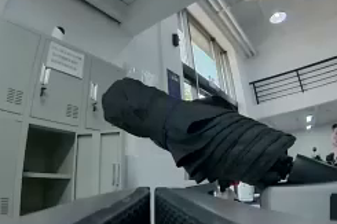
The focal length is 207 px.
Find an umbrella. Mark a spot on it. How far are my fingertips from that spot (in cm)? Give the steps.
Where the fingertips would meet: at (164, 184), depth ≈ 11.0 cm
Umbrella: at (198, 135), depth ≈ 19.6 cm
Forward = object depth - fingertip depth = 19.6 - 11.0 = 8.6 cm
Right of the fingertips ≈ 3.9 cm
Down from the fingertips ≈ -0.8 cm
Distance = √(forward² + right² + down²) = √(8.6² + 3.9² + (-0.8)²) = 9.5 cm
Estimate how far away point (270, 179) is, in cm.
15.4
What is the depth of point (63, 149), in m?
1.07
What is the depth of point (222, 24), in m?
5.44
